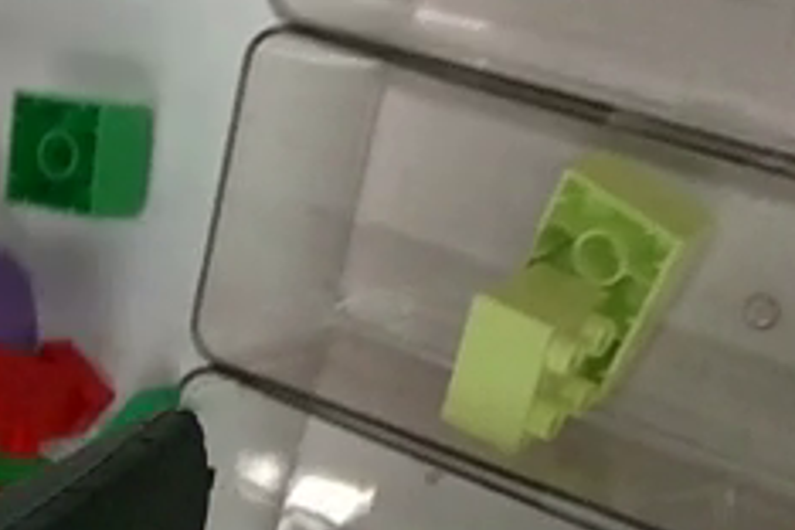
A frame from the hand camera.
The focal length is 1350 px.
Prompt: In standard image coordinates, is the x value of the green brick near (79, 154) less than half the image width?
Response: yes

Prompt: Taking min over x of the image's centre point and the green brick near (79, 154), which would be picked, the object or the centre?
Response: the object

